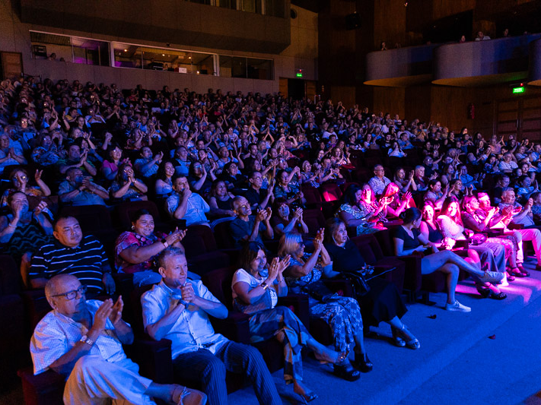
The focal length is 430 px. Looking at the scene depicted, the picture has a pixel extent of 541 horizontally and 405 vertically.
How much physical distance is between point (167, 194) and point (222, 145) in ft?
6.67

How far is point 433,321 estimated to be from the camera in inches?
115

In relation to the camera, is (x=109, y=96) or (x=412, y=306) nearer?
(x=412, y=306)

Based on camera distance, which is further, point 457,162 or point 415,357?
point 457,162

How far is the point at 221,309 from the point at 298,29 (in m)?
12.8

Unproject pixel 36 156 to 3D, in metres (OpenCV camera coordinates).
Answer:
(-2.24, -0.44, 4.10)

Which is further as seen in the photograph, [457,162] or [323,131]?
[323,131]

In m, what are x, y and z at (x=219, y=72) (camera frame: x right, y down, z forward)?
(-1.42, -3.61, 11.91)

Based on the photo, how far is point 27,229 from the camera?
2631mm

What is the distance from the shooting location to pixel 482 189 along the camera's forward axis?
6.34 m

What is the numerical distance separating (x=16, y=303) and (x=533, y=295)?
11.9 ft

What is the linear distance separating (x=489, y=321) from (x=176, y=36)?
987 cm

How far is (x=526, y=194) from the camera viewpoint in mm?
5454

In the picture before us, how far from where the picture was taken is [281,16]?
11.8 m

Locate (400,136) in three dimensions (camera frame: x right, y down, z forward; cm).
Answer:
(243, -124, 809)

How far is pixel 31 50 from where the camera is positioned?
9283 millimetres

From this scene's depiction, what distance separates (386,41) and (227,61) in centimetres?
458

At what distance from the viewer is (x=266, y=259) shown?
2488 millimetres

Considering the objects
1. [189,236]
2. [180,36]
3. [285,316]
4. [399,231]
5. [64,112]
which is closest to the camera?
[285,316]

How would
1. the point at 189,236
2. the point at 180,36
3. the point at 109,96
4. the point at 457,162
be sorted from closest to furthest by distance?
the point at 189,236 → the point at 457,162 → the point at 109,96 → the point at 180,36

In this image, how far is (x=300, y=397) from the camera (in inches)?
77.9

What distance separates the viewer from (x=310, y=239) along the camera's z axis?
10.7ft

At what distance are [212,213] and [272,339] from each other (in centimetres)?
187
